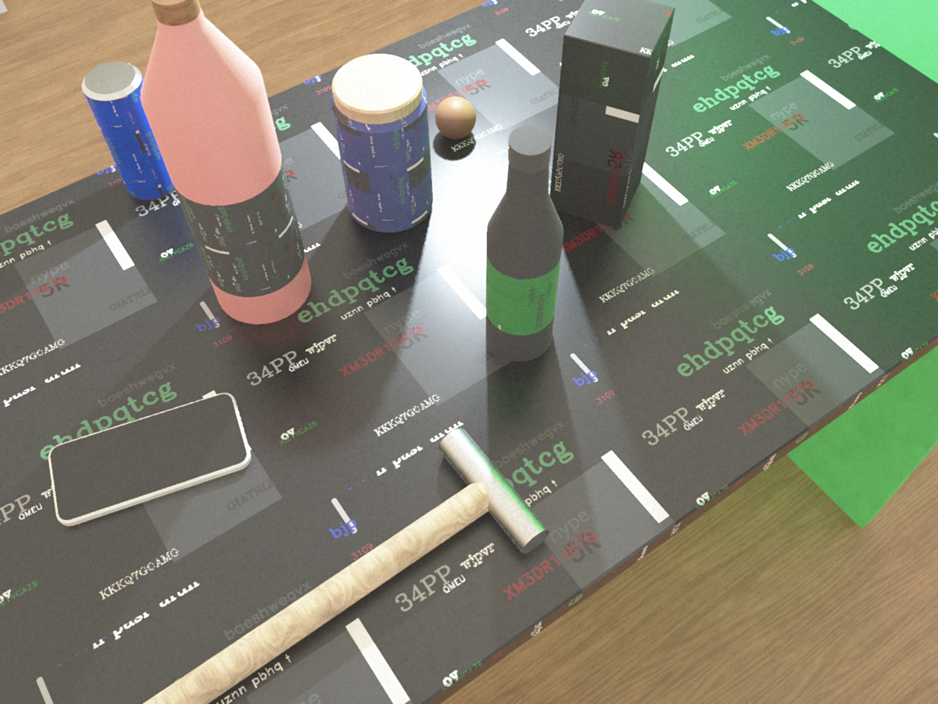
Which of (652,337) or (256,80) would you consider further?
(652,337)

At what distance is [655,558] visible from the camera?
151.0 cm

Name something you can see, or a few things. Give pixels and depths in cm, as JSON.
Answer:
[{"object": "hammer", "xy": [370, 572], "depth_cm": 67.3}, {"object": "can", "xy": [127, 128], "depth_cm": 84.1}]

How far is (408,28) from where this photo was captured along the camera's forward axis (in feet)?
7.575

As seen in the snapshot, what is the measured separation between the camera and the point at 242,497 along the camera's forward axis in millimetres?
735

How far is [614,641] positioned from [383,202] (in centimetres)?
88.7

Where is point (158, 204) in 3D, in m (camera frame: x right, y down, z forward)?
(-0.312, -0.148, 0.918)

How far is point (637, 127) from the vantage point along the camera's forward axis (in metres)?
0.787

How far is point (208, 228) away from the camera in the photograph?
73.0cm

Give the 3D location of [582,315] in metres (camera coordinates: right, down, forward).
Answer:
(0.104, -0.033, 0.834)

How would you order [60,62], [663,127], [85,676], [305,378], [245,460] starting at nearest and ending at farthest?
[85,676] < [245,460] < [305,378] < [663,127] < [60,62]

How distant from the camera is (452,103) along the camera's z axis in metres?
0.935

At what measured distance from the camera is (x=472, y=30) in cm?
107.0

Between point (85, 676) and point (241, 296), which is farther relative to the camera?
point (241, 296)

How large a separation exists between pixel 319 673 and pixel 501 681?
810mm

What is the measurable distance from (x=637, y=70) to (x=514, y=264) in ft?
0.639

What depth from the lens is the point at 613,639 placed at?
1436 mm

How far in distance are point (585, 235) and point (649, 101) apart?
146 millimetres
